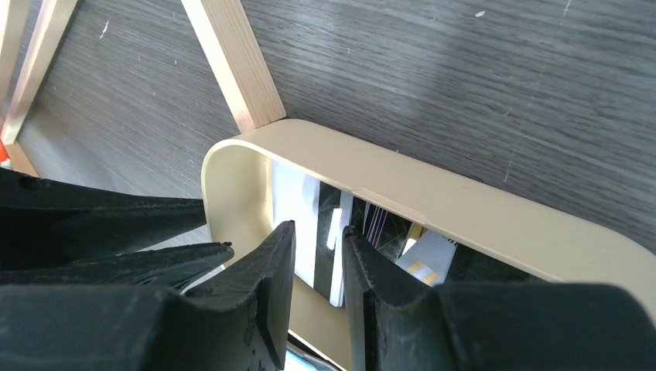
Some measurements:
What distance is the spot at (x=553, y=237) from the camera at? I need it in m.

I'd estimate 0.094 meters.

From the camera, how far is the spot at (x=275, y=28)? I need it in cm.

It's roughly 15.2 centimeters from the lens.

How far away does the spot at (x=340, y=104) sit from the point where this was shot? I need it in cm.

Its depth is about 14.9 centimeters.

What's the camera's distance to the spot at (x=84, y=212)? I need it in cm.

Depth: 14.0 centimeters.

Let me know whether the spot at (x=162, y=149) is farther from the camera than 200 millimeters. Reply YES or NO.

YES

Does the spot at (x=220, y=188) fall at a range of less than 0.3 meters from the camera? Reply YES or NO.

YES

